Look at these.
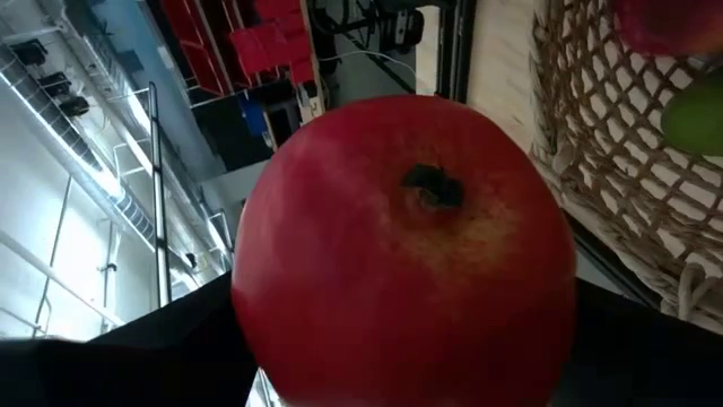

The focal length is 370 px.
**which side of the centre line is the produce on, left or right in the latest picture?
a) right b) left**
a)

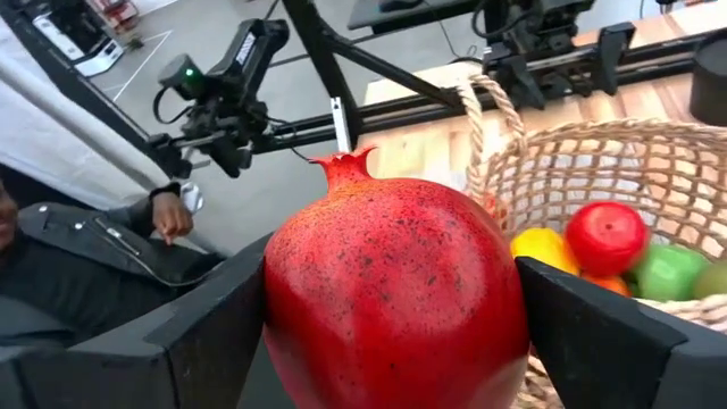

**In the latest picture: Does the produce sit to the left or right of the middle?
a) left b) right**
b)

